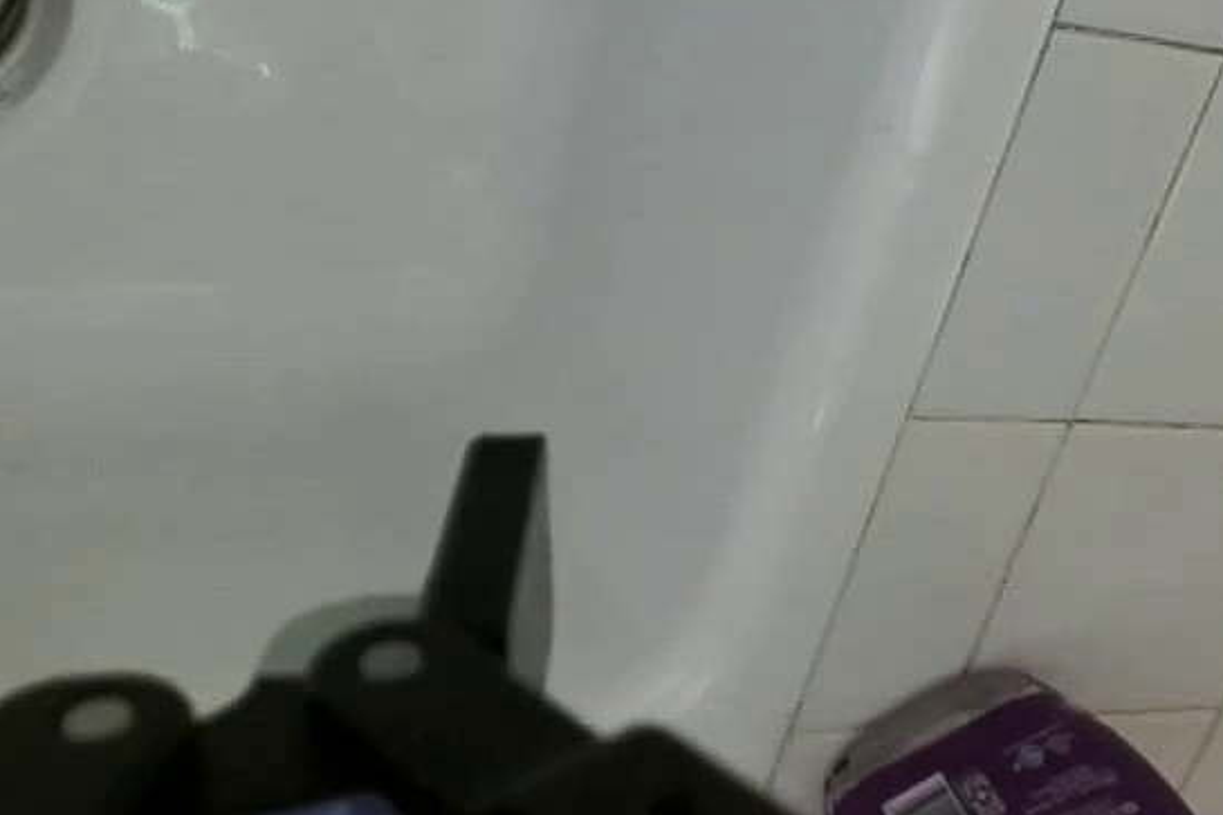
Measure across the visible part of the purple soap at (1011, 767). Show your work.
Real size ~ 9.0 cm
Edge pixels: (829, 783), (1138, 756)
Size in pixels = sqrt((1138 - 829)**2 + (783 - 756)**2) = 310 px
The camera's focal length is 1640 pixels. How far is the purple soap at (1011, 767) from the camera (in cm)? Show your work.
Depth = focal length * real size / size in pixels = 1640 * 9.0 / 310 = 47.6 cm
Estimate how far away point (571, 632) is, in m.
0.49
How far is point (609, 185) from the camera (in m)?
0.52
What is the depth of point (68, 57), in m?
0.52
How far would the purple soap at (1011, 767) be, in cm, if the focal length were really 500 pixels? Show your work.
Depth = focal length * real size / size in pixels = 500 * 9.0 / 310 = 14.5 cm
